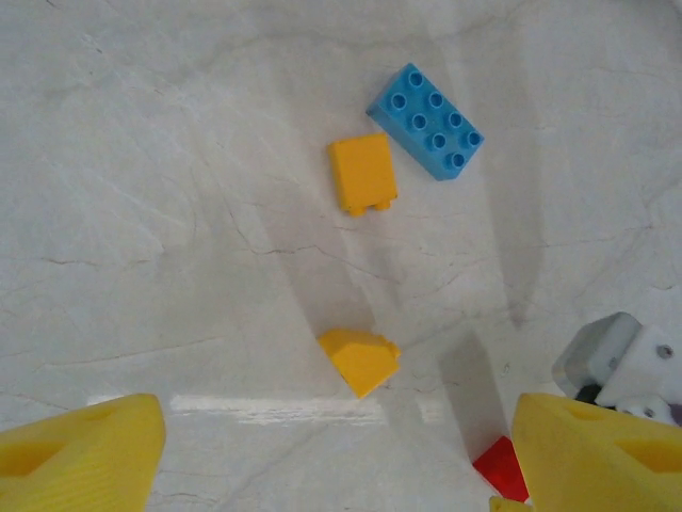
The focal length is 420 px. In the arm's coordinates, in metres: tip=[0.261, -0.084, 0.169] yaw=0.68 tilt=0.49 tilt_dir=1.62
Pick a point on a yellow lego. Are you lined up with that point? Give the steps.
Yellow lego: pixel (360, 159)
Spot straight below the gripper: (256, 304)
Gap right in the image ≈ 0.057 m
Gap up in the image ≈ 0.080 m
Image right, in the arm's axes = (cos(yaw), sin(yaw)) = (cos(0.68), sin(0.68)) = (0.778, 0.629)
Image up, in the arm's axes = (-sin(yaw), cos(yaw)) = (-0.629, 0.778)
Move = gap right · image right + gap up · image up = 0.057 · (0.778, 0.629) + 0.080 · (-0.629, 0.778) = (-0.006, 0.098) m
Target = tip + move = (0.261, -0.084) + (-0.006, 0.098) = (0.255, 0.014) m
Distance to move = √((-0.006)² + 0.098²) = 0.098 m
Lined up (within 0.02 m)? 0.098 ≥ 0.02, so no
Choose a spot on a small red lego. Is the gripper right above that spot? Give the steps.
Small red lego: pixel (498, 466)
Spot straight below the gripper: (256, 304)
Gap right in the image ≈ 0.157 m
Gap up in the image ≈ -0.118 m
Image right, in the arm's axes = (cos(yaw), sin(yaw)) = (cos(0.68), sin(0.68)) = (0.778, 0.629)
Image up, in the arm's axes = (-sin(yaw), cos(yaw)) = (-0.629, 0.778)
Move = gap right · image right + gap up · image up = 0.157 · (0.778, 0.629) + (-0.118) · (-0.629, 0.778) = (0.196, 0.007) m
Target = tip + move = (0.261, -0.084) + (0.196, 0.007) = (0.457, -0.077) m
Distance to move = √(0.196² + 0.007²) = 0.196 m
Lined up (within 0.02 m)? 0.196 ≥ 0.02, so no
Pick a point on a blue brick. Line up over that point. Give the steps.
Blue brick: pixel (410, 109)
Spot straight below the gripper: (256, 304)
Gap right in the image ≈ 0.085 m
Gap up in the image ≈ 0.108 m
Image right, in the arm's axes = (cos(yaw), sin(yaw)) = (cos(0.68), sin(0.68)) = (0.778, 0.629)
Image up, in the arm's axes = (-sin(yaw), cos(yaw)) = (-0.629, 0.778)
Move = gap right · image right + gap up · image up = 0.085 · (0.778, 0.629) + 0.108 · (-0.629, 0.778) = (-0.002, 0.137) m
Target = tip + move = (0.261, -0.084) + (-0.002, 0.137) = (0.259, 0.053) m
Distance to move = √((-0.002)² + 0.137²) = 0.137 m
Already lined up (within 0.02 m)? 0.137 ≥ 0.02, so no
